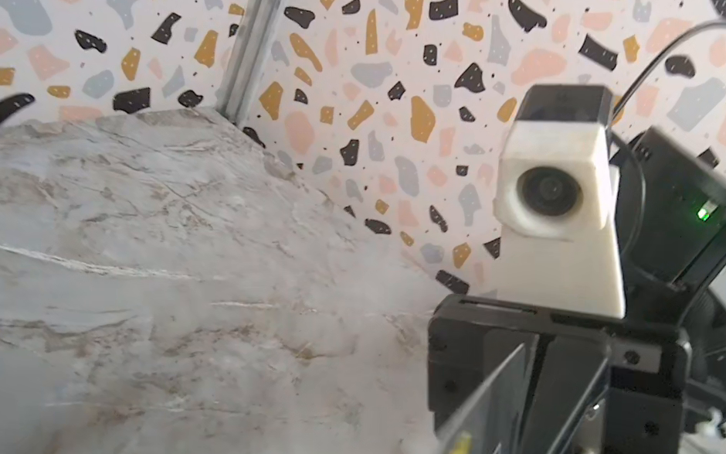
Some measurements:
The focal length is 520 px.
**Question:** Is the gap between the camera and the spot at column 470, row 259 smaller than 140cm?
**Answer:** Yes.

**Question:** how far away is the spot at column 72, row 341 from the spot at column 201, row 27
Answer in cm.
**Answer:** 47.4cm.

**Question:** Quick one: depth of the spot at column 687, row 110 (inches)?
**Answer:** 24.5in.

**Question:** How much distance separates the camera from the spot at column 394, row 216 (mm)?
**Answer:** 827mm.

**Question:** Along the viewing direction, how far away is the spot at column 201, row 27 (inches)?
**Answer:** 30.4in.

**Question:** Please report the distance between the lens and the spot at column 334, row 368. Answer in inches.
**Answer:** 20.4in.

